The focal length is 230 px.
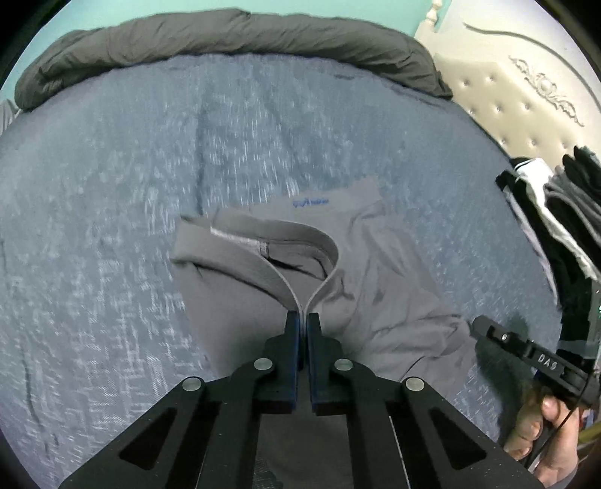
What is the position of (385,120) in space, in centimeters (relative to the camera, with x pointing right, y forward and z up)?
(16.7, 39.3, 27.6)

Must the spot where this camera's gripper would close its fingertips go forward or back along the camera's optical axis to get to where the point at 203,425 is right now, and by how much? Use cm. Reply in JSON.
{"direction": "back", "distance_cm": 7.8}

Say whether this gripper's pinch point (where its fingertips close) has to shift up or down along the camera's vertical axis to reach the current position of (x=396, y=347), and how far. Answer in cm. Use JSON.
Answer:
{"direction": "down", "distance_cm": 3.5}

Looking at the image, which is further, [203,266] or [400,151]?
[400,151]

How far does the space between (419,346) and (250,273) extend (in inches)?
5.65

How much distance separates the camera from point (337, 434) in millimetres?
121

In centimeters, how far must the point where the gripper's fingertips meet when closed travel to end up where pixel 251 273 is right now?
4.8

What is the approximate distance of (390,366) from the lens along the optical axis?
15.1 centimetres

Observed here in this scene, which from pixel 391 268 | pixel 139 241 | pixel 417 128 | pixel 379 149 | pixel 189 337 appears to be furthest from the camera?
pixel 417 128

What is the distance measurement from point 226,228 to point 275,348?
11.3 centimetres

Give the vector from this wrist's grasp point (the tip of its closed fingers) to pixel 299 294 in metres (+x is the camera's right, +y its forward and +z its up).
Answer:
(-0.002, 0.032, 0.008)

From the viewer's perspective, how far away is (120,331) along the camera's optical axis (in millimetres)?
115

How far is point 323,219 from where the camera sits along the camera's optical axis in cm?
19.9

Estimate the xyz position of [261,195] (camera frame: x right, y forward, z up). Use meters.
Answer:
(-0.038, 0.205, 0.056)

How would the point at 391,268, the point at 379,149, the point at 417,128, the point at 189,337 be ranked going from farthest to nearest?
the point at 417,128 > the point at 379,149 > the point at 391,268 > the point at 189,337

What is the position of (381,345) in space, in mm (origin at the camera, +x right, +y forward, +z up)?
(59, 162, -68)

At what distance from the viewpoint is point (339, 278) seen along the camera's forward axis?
0.176 meters

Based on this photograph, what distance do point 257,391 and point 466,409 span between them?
20.4 centimetres

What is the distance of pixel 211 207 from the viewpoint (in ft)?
0.605

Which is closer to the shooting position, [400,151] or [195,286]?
[195,286]

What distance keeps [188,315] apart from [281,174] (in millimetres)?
161

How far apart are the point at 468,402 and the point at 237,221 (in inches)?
10.35

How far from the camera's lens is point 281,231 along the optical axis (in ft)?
0.593

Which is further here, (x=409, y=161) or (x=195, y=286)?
(x=409, y=161)

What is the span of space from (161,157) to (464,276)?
367mm

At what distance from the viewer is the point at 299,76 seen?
0.440 meters

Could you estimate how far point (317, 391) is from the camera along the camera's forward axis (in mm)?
66
